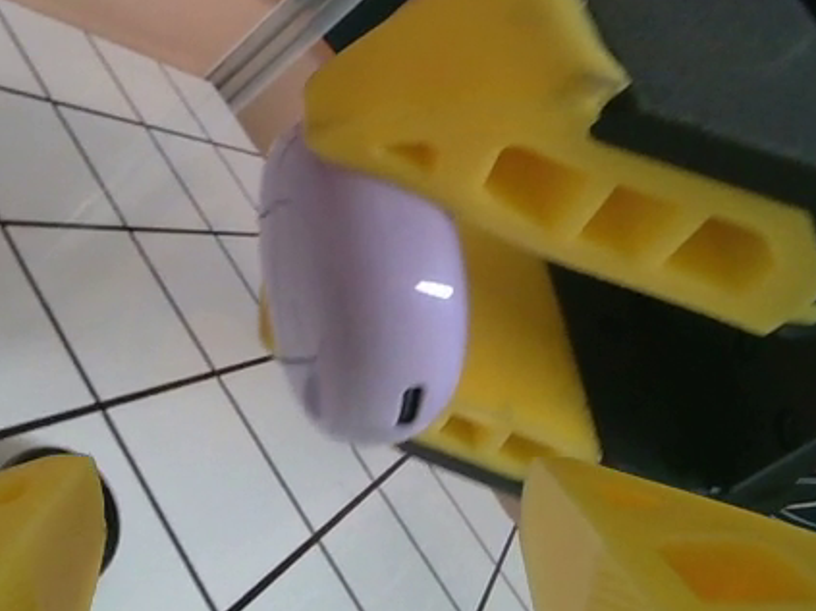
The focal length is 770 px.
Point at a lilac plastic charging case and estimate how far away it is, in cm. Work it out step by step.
Pixel: (363, 259)
Opposite edges: (364, 176), (364, 442)
Span in the image = 442 - 176 = 266 px
Real span ≈ 3.5 cm
Depth = focal length × real span / span in the image = 770 × 3.5 / 266 = 10.1 cm
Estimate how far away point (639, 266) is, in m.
0.092
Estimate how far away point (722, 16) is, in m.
0.089
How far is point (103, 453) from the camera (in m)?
0.312
